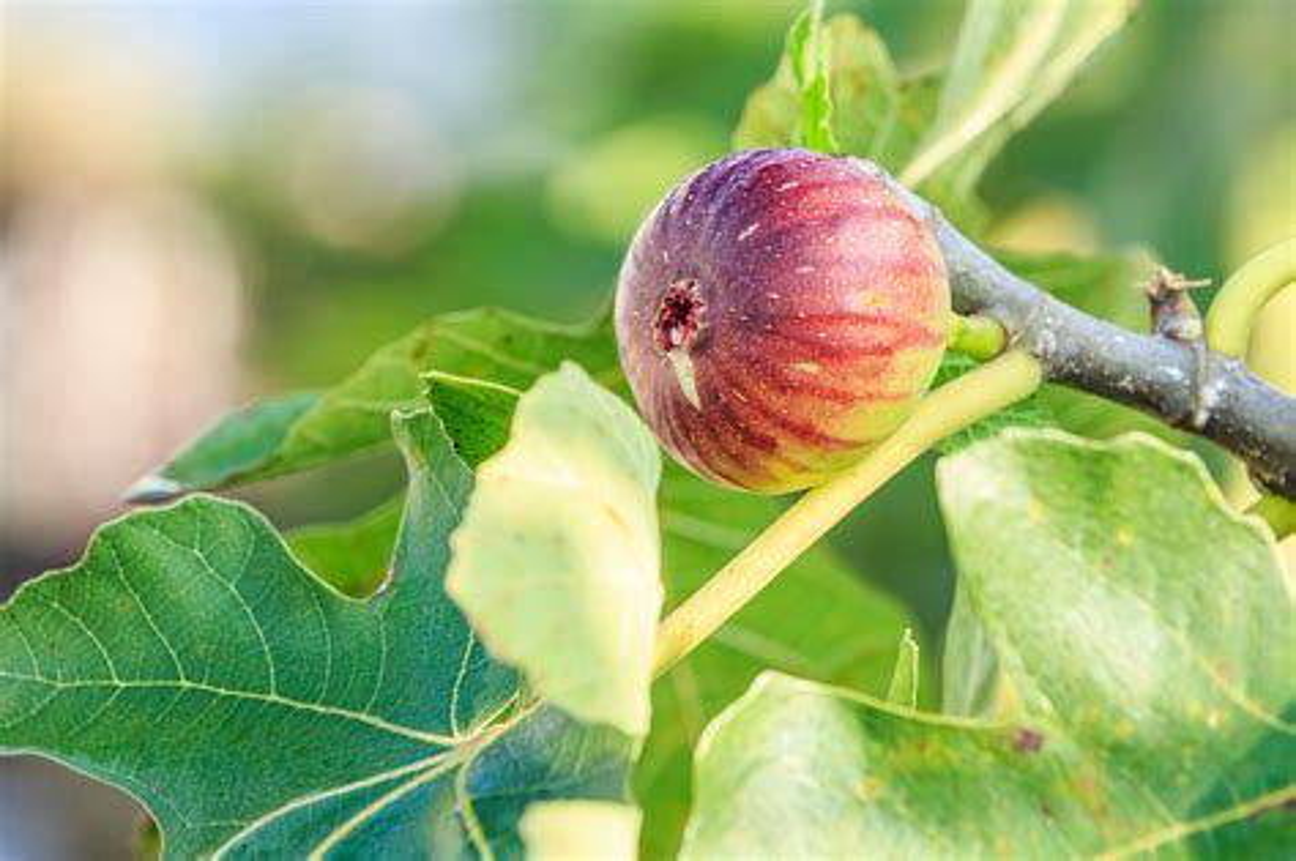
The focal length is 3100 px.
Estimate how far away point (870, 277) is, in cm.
38.9
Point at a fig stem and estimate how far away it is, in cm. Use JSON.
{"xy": [843, 498], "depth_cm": 39.2}
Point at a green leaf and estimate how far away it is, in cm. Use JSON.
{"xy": [373, 397], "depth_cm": 52.2}
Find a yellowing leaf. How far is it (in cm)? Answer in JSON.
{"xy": [567, 550], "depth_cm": 34.9}
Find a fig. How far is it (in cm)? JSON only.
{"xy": [780, 318], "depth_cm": 38.6}
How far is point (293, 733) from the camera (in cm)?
41.9
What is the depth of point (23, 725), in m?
0.430
